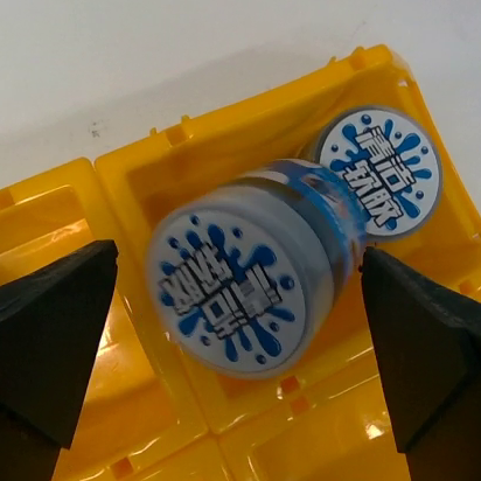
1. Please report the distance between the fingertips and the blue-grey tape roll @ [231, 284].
It measures 0.9 centimeters.
